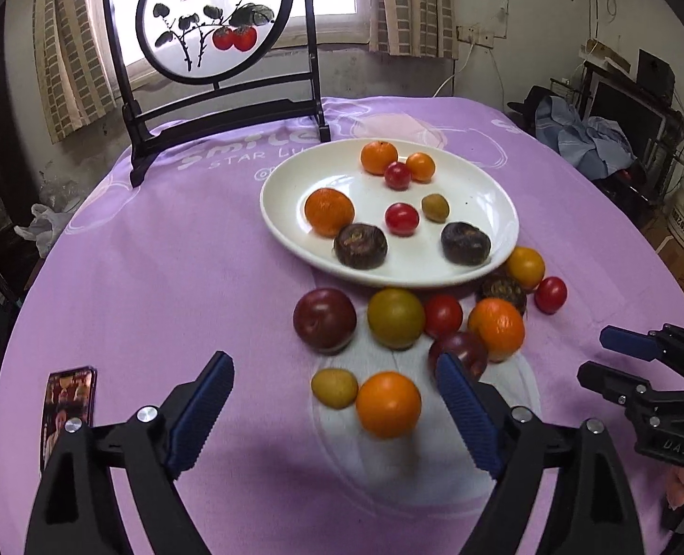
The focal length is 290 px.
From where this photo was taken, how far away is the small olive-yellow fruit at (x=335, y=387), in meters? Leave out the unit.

0.16

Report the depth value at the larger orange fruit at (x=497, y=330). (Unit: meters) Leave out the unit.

0.16

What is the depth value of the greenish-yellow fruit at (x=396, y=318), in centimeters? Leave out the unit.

18

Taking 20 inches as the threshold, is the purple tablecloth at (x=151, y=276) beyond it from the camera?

Nope

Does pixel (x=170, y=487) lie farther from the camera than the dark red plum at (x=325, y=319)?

Nope

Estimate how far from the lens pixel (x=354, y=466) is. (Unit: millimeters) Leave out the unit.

141

